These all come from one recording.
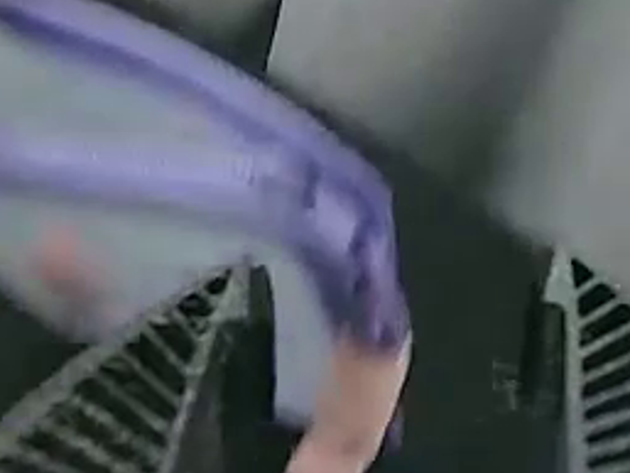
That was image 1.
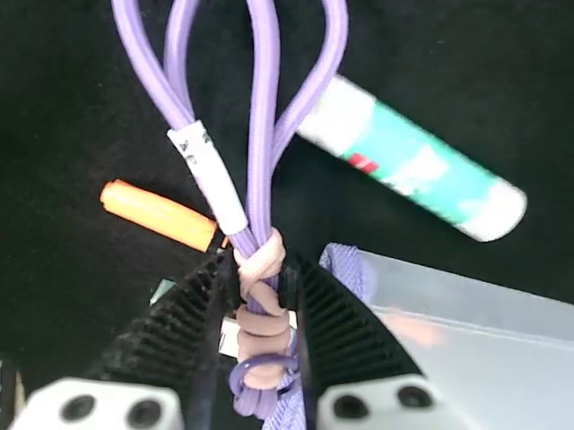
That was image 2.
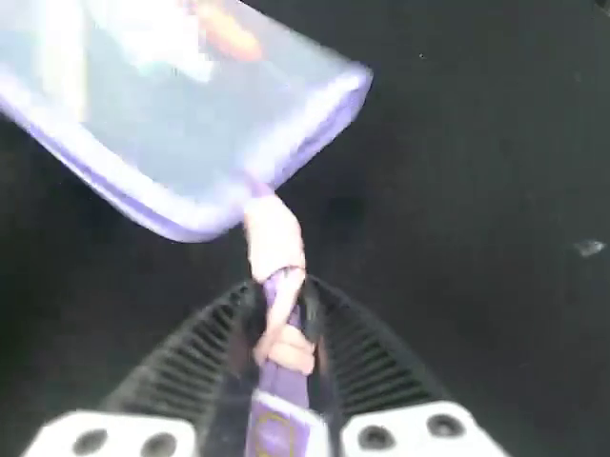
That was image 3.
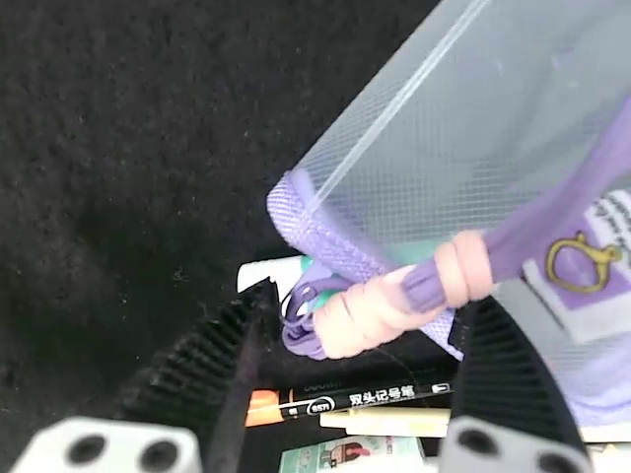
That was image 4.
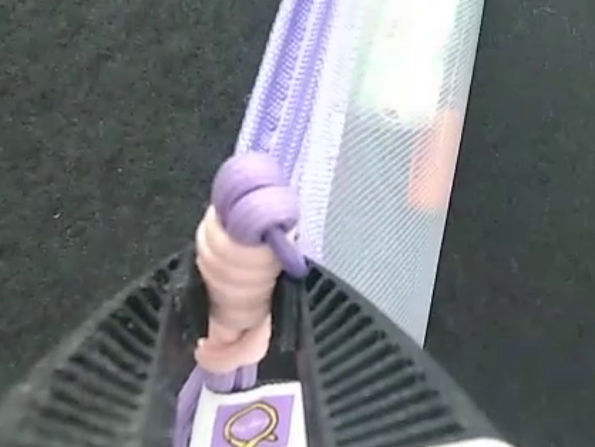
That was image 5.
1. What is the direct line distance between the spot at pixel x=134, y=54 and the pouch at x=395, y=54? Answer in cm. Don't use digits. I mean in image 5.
eleven centimetres
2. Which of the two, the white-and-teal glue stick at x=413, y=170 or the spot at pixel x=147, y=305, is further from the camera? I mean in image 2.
the spot at pixel x=147, y=305
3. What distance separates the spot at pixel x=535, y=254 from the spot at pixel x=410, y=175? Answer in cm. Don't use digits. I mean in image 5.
six centimetres
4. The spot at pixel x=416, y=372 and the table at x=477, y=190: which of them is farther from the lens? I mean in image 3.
the table at x=477, y=190
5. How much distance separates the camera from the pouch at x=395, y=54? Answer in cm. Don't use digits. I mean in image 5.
twenty-six centimetres
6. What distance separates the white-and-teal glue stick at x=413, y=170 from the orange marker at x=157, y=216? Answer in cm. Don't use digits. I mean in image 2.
nine centimetres
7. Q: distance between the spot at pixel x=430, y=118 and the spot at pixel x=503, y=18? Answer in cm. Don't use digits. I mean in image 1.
eight centimetres
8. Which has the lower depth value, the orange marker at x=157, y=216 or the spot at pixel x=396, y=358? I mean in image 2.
the spot at pixel x=396, y=358
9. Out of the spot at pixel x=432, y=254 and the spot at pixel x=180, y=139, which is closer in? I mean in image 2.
the spot at pixel x=180, y=139
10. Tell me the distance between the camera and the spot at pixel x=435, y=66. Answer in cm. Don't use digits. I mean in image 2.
fourteen centimetres
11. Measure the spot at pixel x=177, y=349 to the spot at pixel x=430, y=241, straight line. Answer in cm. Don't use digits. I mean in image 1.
thirty-six centimetres
